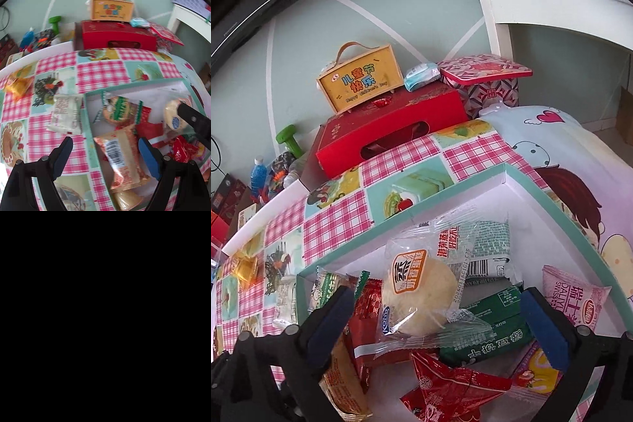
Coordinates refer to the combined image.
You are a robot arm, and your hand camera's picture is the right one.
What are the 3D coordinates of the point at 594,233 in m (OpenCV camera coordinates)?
(0.174, 0.018, 0.145)

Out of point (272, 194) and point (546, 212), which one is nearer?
point (546, 212)

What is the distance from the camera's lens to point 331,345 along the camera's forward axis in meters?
0.068

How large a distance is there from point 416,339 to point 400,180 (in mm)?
208

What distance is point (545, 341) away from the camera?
2.44 inches

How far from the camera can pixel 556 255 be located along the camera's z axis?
15.0 centimetres

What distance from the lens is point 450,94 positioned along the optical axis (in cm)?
36.8

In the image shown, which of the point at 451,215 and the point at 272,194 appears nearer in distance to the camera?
the point at 451,215

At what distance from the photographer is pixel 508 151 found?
25.2cm

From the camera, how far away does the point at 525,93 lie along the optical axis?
0.610m

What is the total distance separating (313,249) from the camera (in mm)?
261

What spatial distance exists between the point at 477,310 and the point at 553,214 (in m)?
0.113

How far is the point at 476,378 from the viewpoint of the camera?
8.6 centimetres

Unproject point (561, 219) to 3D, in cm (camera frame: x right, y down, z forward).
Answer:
(12.5, 0.5, 15.0)

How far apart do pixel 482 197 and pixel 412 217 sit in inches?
3.23

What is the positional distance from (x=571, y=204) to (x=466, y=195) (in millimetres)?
120

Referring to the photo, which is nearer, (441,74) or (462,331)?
(462,331)
